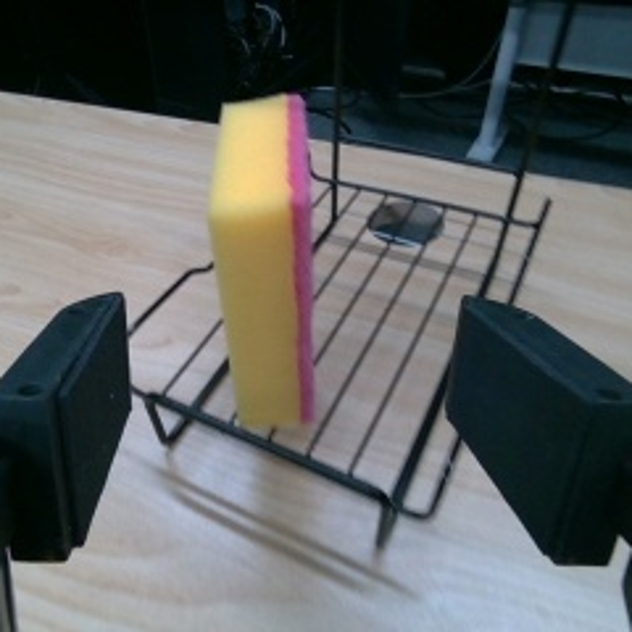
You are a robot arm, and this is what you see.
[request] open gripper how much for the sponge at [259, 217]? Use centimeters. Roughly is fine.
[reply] Around 3 centimeters, I'd say.
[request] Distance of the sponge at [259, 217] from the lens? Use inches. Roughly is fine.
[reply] Estimated at 6 inches.
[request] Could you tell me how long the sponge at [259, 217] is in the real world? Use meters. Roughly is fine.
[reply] Around 0.12 meters long.
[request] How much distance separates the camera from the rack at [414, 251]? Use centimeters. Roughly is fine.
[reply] The camera is 36 centimeters from the rack at [414, 251].
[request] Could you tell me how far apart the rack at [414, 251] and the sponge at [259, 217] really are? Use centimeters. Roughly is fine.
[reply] Close to 22 centimeters.
